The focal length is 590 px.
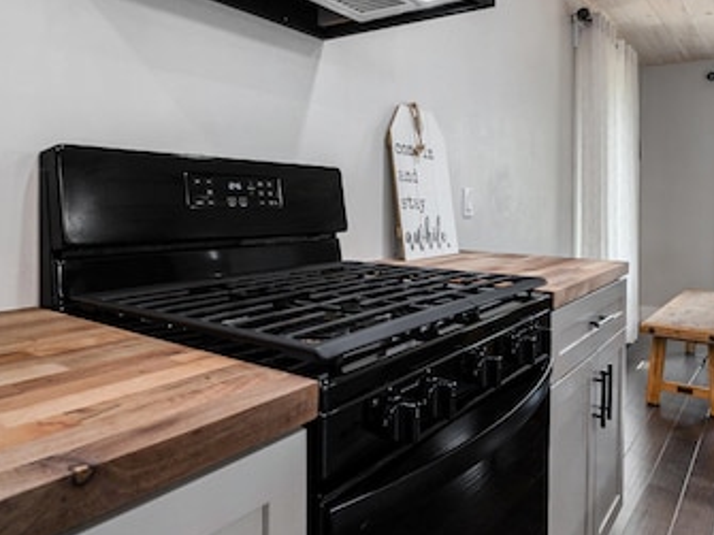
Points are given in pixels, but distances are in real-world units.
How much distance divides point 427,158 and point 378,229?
36 cm

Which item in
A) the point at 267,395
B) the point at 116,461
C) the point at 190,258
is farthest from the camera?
the point at 190,258

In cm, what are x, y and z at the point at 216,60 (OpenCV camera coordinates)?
(-33, -48, 132)

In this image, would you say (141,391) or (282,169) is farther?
(282,169)

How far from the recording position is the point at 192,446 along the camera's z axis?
1.78 feet

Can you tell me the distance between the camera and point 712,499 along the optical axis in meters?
2.28

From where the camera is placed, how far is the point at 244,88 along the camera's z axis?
1.40 m

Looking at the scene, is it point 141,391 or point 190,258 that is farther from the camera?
point 190,258

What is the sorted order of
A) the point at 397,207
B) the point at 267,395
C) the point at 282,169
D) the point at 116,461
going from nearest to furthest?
the point at 116,461
the point at 267,395
the point at 282,169
the point at 397,207

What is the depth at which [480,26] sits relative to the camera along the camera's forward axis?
2.43m

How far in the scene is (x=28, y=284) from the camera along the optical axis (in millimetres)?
1054

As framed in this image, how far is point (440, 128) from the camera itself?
2.18 metres

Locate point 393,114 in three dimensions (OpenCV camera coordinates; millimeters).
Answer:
(120, -519, 1933)

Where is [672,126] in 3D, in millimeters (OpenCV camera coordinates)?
(2833, -1281, 5211)

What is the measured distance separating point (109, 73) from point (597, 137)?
3.21m

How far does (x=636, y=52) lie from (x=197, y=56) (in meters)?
4.55

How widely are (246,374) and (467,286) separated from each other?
0.67 metres

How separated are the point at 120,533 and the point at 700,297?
4.14 metres

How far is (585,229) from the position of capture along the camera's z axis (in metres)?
3.61

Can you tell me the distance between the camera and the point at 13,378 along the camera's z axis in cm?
67

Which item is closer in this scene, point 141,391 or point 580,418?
point 141,391

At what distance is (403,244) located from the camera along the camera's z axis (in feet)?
6.23

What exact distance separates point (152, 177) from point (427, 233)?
108 cm
